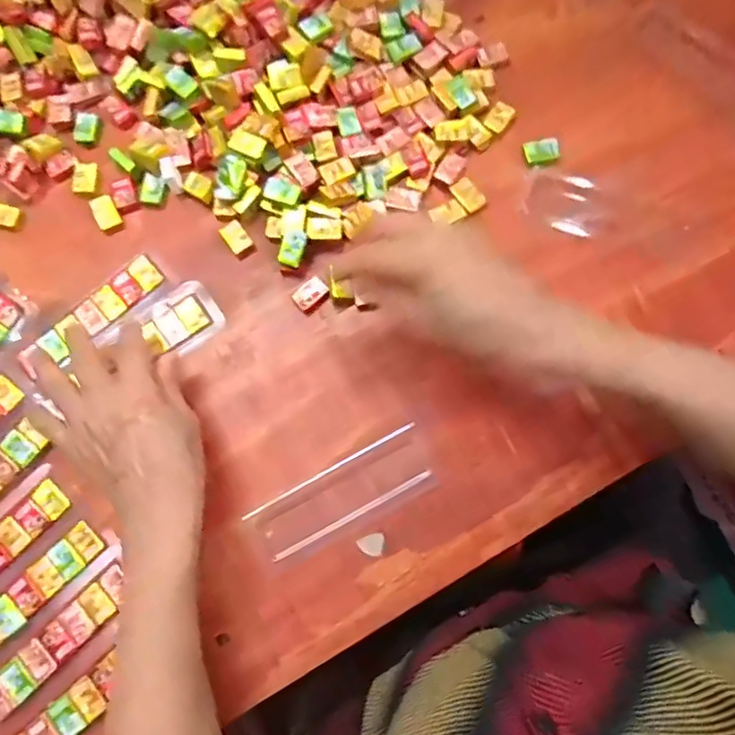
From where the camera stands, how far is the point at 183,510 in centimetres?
34.4

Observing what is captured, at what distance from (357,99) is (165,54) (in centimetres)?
16.3

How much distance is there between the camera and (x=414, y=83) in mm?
474

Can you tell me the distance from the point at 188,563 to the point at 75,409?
119 millimetres

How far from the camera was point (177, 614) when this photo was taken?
0.320 metres

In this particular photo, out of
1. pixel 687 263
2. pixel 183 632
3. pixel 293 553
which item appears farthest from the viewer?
pixel 687 263

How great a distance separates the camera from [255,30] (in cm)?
47.0

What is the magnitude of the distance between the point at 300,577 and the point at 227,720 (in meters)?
0.098

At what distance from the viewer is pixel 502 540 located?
38.4 centimetres

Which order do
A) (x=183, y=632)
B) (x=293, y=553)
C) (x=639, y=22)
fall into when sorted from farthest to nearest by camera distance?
(x=639, y=22) > (x=293, y=553) > (x=183, y=632)

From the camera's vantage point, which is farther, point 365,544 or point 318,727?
point 318,727

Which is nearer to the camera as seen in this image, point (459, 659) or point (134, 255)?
point (459, 659)

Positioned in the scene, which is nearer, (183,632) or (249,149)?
(183,632)

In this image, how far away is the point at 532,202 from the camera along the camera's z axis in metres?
0.448

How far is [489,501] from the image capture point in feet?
1.317

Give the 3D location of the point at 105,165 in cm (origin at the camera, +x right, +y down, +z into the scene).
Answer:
(-20.8, -15.9, 46.8)

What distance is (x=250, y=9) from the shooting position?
46.9cm

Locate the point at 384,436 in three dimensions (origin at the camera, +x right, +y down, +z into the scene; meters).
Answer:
(0.012, 0.050, 0.411)

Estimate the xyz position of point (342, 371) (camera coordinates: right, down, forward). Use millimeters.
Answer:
(-18, 4, 422)

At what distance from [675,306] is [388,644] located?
0.345 m

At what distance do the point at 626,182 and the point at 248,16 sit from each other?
32.3cm

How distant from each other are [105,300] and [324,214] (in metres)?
0.176

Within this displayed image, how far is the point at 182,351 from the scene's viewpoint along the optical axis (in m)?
0.422
